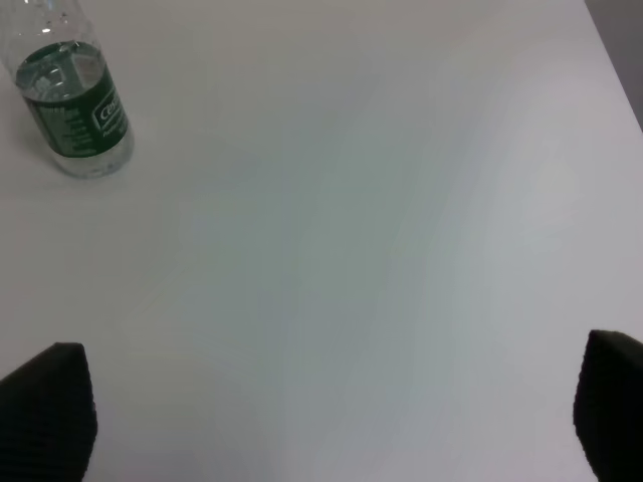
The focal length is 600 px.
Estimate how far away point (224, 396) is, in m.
0.348
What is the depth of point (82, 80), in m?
0.386
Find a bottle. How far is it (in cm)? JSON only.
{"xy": [50, 49], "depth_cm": 36.9}
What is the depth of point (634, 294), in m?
0.391
